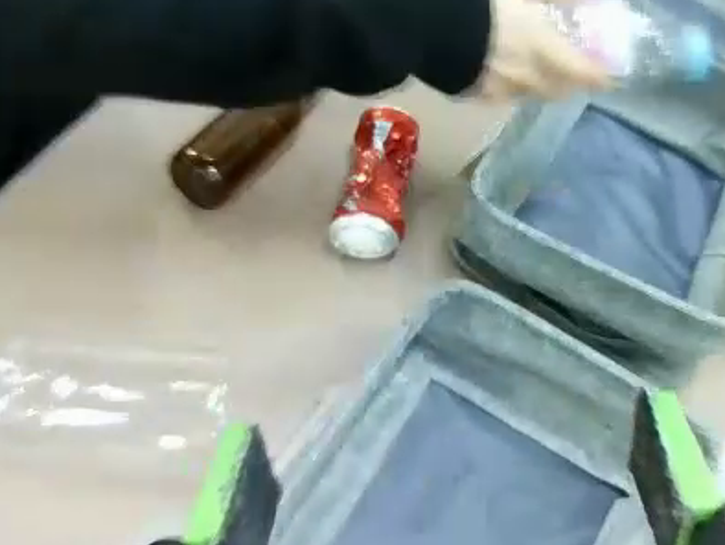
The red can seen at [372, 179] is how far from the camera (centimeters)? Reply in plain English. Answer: About 49.5cm.
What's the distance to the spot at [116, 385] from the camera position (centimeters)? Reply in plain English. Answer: Approximately 42.8cm.
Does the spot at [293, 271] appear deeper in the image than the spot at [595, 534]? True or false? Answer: true
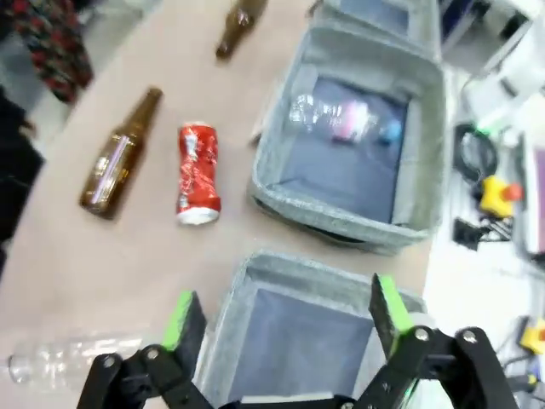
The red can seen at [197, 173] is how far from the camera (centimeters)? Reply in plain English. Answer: About 36.6cm.
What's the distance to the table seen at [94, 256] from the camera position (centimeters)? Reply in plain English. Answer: Approximately 35.5cm.
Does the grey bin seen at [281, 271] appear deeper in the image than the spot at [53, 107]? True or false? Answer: false
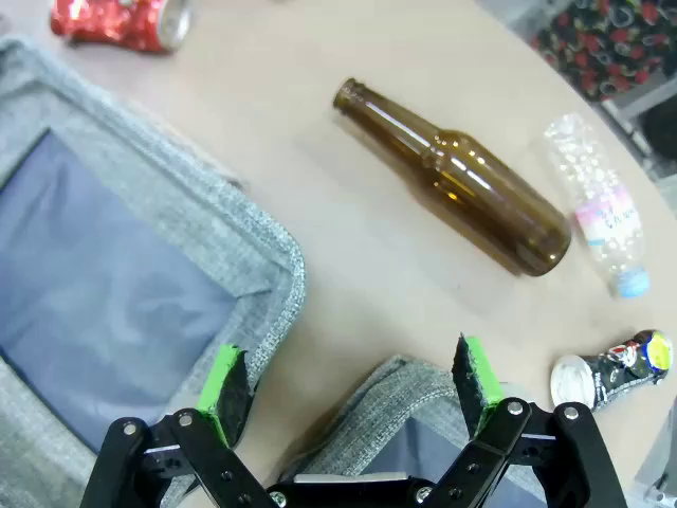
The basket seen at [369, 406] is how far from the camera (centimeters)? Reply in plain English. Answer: About 21.3cm.
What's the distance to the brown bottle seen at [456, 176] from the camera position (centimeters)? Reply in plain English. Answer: Approximately 24.0cm.
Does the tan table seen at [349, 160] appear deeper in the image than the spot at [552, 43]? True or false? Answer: false
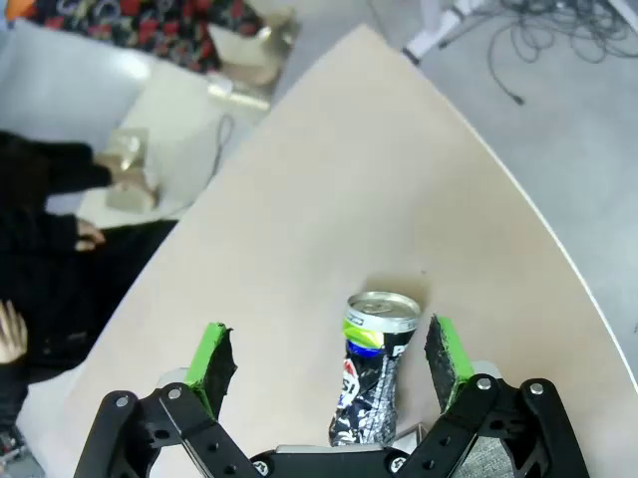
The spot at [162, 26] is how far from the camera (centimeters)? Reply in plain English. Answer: About 72.5cm.
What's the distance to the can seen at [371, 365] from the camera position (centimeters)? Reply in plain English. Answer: Approximately 25.4cm.
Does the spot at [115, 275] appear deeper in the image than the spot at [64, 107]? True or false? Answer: false
